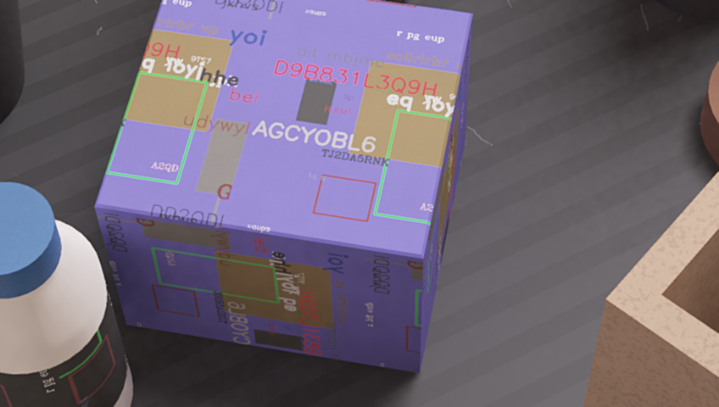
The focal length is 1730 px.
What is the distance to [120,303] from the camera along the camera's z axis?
1.832 feet

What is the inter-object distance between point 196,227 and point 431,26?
0.330 feet

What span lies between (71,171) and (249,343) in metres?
0.095

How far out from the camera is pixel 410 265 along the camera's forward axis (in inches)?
19.79

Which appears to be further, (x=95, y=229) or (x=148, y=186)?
(x=95, y=229)

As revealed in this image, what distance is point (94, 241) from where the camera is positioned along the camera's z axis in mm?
589

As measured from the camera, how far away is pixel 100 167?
0.605 meters

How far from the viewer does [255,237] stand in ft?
1.662

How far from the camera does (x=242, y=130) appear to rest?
1.714 ft

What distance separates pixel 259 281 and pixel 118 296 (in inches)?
2.77

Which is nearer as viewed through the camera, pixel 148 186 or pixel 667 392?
pixel 667 392

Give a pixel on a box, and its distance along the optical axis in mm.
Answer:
[290,175], 513 mm

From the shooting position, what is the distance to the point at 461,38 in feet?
1.771

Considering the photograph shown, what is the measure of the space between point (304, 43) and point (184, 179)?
6.1 cm

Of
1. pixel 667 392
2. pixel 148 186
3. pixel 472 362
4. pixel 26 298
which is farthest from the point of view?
pixel 472 362

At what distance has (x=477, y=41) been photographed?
0.633m

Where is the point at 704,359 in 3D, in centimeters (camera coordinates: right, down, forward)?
(7.4, 3.4, 37.1)

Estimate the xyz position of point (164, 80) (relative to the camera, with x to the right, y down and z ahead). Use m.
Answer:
(-0.060, -0.038, 0.533)
